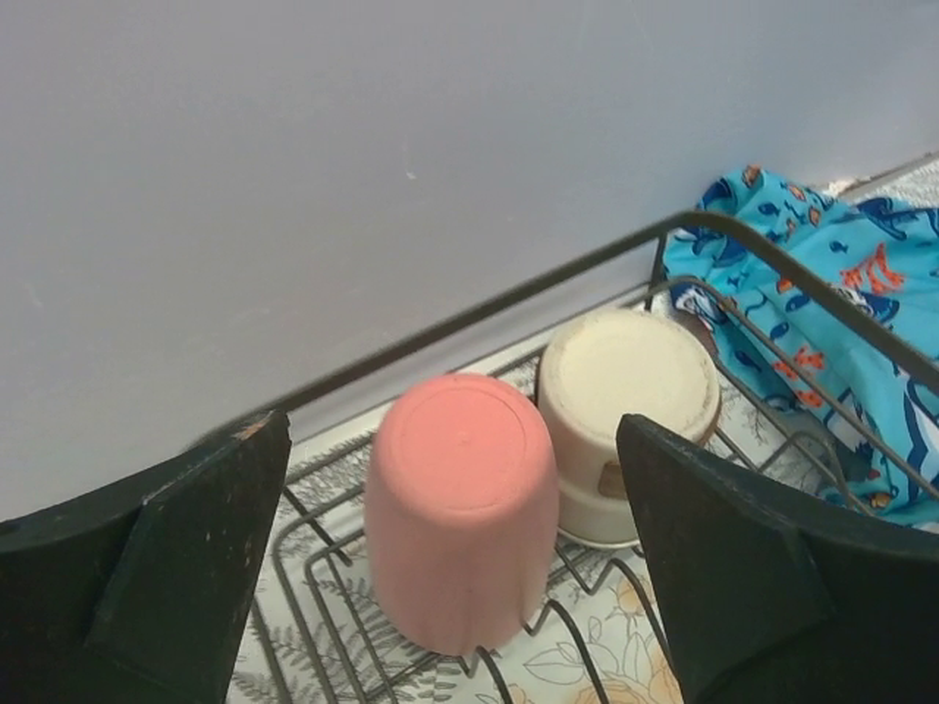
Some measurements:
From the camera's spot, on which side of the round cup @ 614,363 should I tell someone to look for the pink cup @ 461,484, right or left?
left

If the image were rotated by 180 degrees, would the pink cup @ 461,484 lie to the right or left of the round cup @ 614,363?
right

